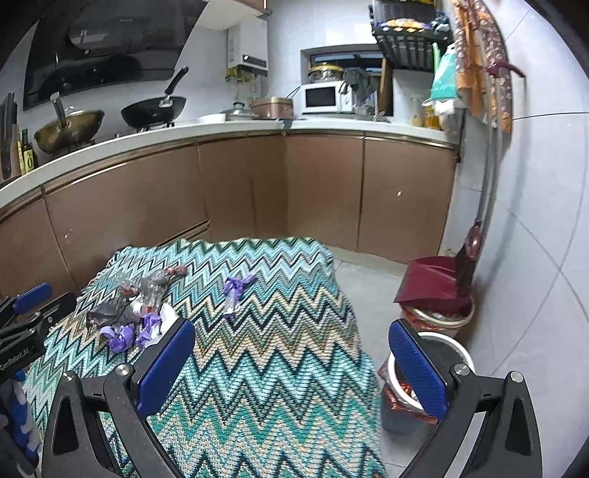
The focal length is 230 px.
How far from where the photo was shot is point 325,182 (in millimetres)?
1217

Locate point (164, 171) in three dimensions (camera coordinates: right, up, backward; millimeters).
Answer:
(-428, 231, -656)

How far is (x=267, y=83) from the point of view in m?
1.637

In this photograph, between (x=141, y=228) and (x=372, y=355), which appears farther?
(x=372, y=355)

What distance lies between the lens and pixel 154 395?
58 millimetres

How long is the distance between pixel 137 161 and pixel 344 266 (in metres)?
1.149

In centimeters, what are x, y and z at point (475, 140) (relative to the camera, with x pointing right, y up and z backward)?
(67.6, 38.7, -61.1)

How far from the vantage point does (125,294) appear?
0.385 metres

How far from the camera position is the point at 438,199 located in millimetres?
942

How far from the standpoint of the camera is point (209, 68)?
1201 mm

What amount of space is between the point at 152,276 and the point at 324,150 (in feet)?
3.338

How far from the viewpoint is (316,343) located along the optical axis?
302 mm

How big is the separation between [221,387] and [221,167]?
831 millimetres

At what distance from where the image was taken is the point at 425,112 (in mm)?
1125

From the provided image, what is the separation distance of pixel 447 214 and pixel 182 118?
1.576m

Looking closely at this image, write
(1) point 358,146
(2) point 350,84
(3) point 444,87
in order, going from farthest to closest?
(2) point 350,84, (1) point 358,146, (3) point 444,87

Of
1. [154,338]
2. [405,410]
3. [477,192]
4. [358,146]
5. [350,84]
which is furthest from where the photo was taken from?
[350,84]

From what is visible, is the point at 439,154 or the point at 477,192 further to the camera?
the point at 439,154

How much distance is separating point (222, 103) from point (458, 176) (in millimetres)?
1531

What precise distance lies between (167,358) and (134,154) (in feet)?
2.315

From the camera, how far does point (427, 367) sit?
68mm

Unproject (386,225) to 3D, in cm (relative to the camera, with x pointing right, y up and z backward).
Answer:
(48.0, 7.5, -113.6)

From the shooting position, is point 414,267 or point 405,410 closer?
point 405,410
